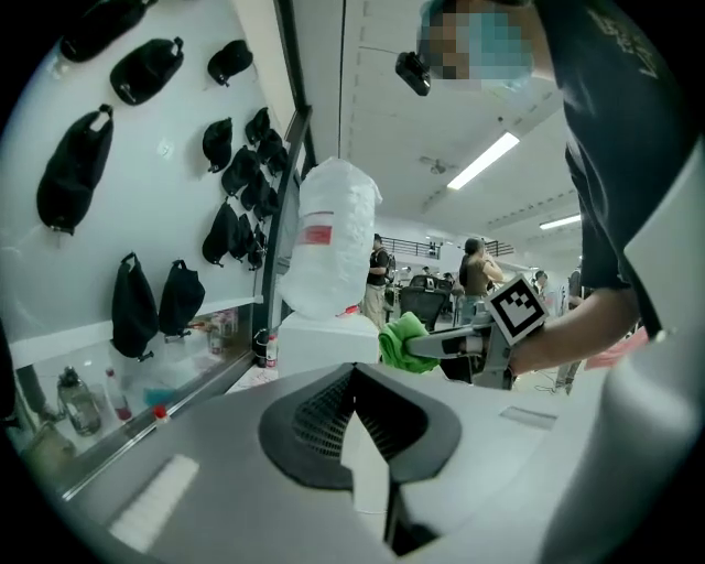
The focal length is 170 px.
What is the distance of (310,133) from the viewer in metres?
1.45

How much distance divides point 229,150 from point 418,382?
790 millimetres

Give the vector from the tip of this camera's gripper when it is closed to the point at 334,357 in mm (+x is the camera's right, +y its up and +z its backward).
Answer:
(-57, -147, -305)

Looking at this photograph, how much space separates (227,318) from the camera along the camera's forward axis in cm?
90.1

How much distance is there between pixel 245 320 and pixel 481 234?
17.411 ft

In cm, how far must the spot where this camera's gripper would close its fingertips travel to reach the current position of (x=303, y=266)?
37.3

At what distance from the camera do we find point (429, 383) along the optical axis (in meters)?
0.07

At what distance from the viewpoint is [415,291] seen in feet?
5.11

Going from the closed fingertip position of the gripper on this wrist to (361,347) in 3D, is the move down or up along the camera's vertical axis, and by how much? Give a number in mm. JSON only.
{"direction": "down", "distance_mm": 122}

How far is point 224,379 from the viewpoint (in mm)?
629

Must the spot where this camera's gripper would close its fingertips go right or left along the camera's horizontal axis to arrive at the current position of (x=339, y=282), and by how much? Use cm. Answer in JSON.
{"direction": "left", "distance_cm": 4.5}

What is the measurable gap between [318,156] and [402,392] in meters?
2.53

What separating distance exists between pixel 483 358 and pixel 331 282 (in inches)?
14.72

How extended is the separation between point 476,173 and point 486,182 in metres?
0.85

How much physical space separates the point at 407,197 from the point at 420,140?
1.49 metres

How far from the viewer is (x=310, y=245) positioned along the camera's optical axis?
44.4 cm

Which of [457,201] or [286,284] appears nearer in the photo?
[286,284]

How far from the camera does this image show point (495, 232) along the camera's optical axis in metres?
3.56

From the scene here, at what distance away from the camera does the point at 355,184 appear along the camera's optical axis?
47.8 centimetres

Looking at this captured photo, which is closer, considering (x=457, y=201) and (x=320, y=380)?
(x=320, y=380)

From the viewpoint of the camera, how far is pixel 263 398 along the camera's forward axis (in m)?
0.06

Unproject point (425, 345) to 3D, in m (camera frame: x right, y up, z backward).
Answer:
(0.099, -0.087, -0.208)

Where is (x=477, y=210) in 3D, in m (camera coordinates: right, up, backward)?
(2.707, 1.548, -2.951)

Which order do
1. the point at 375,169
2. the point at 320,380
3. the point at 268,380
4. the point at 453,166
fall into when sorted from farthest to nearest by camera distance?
the point at 375,169
the point at 453,166
the point at 268,380
the point at 320,380

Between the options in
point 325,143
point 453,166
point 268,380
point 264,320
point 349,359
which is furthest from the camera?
point 453,166

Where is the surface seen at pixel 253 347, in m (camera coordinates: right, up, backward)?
(-0.670, -0.445, -0.982)

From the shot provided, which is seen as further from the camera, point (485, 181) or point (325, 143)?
point (485, 181)
